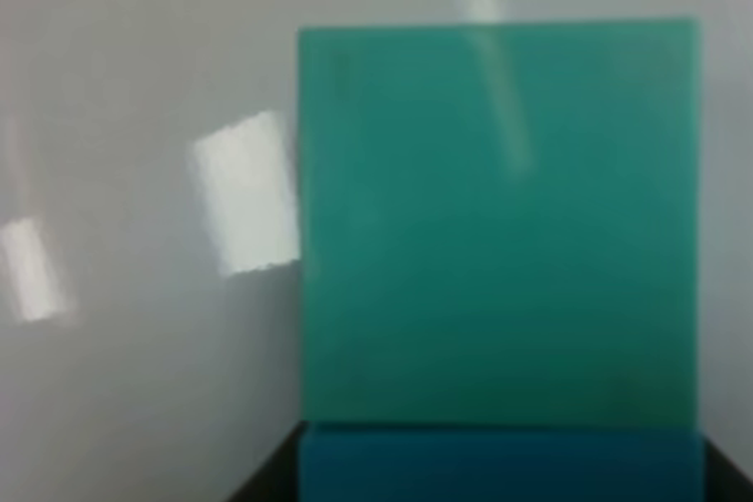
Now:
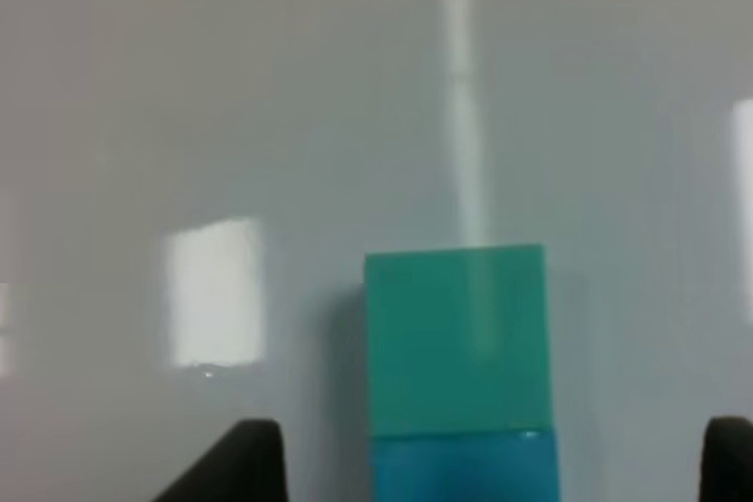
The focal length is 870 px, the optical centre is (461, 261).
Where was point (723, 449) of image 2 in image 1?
on the gripper
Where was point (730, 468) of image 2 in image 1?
on the gripper
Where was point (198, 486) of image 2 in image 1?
on the gripper
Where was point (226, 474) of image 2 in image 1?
on the gripper
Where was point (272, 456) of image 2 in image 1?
on the gripper
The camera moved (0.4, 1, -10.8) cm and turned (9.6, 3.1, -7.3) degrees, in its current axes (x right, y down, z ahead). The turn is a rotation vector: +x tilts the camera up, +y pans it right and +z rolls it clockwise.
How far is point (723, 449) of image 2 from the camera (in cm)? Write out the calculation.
Same point in image 1: it moves with the camera, so can't triangulate
Depth: about 10.7 cm
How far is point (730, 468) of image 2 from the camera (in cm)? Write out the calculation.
Same point in image 1: it moves with the camera, so can't triangulate
Depth: about 10.5 cm
